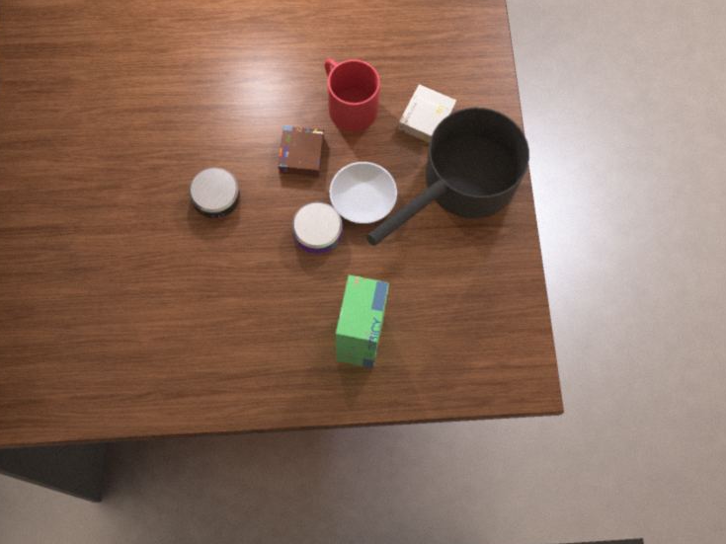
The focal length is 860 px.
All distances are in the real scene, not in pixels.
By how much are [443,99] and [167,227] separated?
540mm

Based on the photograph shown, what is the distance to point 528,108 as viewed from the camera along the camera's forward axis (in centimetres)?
259.1

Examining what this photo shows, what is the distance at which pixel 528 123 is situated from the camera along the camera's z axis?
2573 millimetres

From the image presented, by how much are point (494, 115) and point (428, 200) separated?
208 millimetres

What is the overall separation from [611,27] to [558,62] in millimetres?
222

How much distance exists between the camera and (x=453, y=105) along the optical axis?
1555mm

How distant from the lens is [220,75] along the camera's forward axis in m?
1.598

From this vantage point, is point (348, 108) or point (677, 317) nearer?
point (348, 108)

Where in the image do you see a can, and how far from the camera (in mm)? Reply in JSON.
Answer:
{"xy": [214, 193], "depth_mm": 1480}

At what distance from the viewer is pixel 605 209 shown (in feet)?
8.152

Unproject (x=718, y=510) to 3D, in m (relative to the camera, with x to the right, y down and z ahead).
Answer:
(0.908, 0.611, 2.209)

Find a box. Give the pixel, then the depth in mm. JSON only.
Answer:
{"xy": [300, 151], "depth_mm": 1518}

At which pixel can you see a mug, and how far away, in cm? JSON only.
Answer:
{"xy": [353, 89], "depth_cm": 158.9}

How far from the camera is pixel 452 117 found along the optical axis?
148.5 centimetres

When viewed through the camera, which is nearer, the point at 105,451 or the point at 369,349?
the point at 369,349

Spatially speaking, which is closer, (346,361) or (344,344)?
(344,344)

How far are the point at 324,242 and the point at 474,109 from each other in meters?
0.345

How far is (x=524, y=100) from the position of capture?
8.530 feet

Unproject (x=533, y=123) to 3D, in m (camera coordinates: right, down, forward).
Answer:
(0.510, -0.442, 2.574)

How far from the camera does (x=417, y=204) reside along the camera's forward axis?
1.402m
